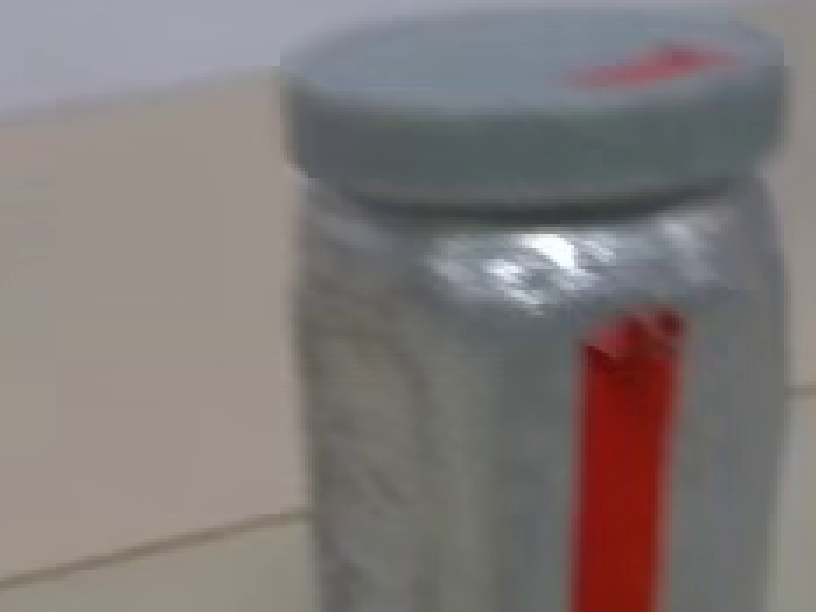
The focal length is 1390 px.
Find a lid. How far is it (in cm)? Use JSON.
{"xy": [502, 110], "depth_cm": 12.0}
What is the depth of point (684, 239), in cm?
12.5
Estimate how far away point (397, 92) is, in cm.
12.6
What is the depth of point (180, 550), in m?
0.24
